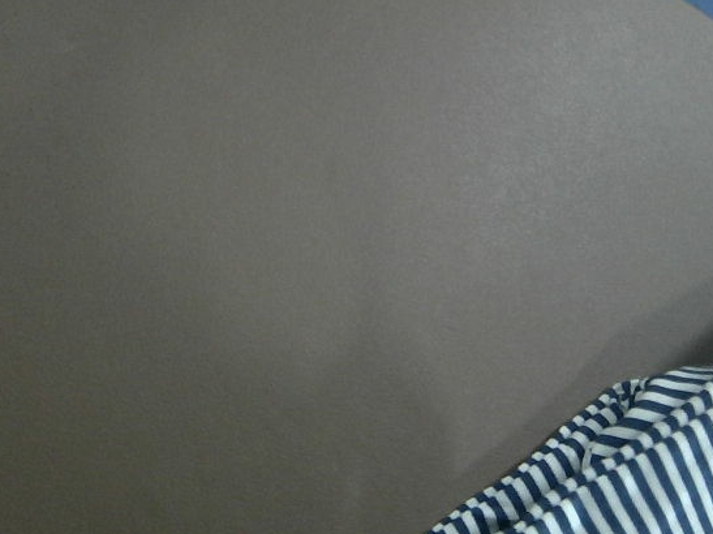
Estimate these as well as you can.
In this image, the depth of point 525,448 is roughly 18 cm.
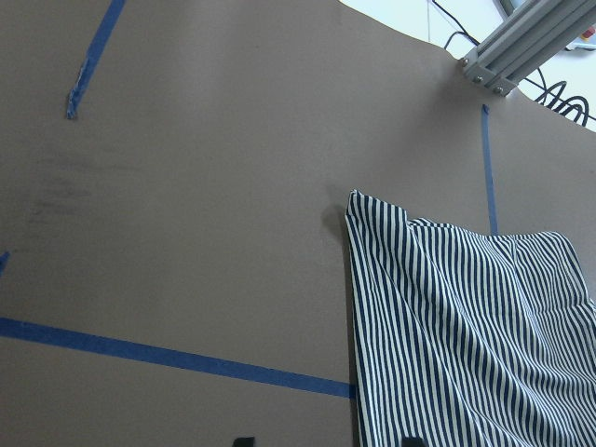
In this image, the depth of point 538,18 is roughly 44 cm.
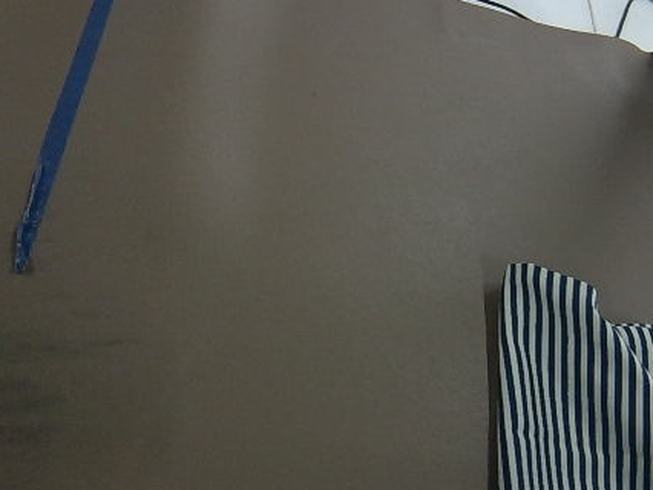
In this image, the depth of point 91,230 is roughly 33 cm.
